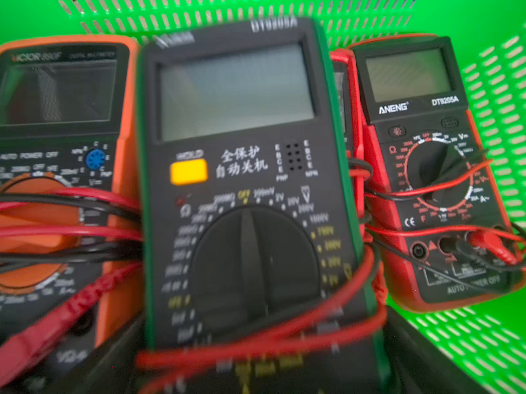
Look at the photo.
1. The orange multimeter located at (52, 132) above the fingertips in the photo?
yes
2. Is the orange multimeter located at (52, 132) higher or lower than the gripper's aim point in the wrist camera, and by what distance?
up 2.5 inches
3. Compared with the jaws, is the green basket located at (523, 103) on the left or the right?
right
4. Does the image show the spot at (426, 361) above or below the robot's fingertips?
below
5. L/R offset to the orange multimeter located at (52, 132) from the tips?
left 4.2 inches
